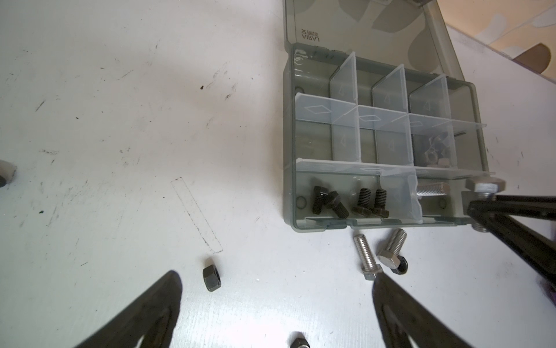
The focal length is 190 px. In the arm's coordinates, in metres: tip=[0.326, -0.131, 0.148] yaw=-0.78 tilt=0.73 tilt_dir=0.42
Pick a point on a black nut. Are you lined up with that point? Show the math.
Black nut: pixel (211, 278)
Going straight down, the gripper lands at: (241, 245)
Gap right in the image ≈ -0.030 m
Gap up in the image ≈ -0.027 m
Image right, in the arm's axes = (cos(yaw), sin(yaw)) = (cos(-0.78), sin(-0.78)) = (0.711, -0.703)
Image up, in the arm's axes = (-sin(yaw), cos(yaw)) = (0.703, 0.711)
Move = gap right × image right + gap up × image up = -0.030 × (0.711, -0.703) + (-0.027) × (0.703, 0.711) = (-0.040, 0.002) m
Goal = tip + move = (0.326, -0.131) + (-0.040, 0.002) = (0.286, -0.129) m
Distance to move = √((-0.040)² + 0.002²) = 0.040 m
Lined up (within 0.02 m)? 0.040 ≥ 0.02, so no
